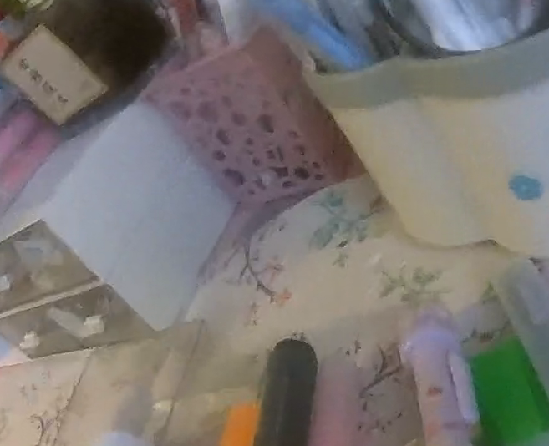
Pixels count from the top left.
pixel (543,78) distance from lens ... 6.6 in
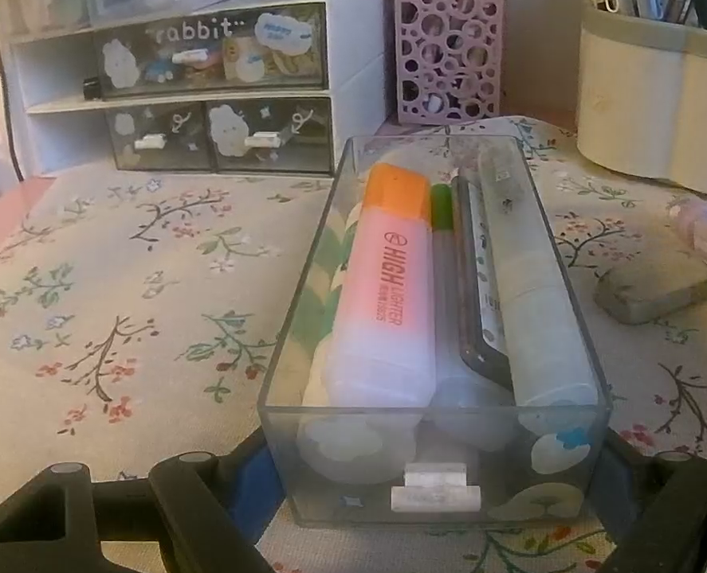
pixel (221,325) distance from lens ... 8.3 in
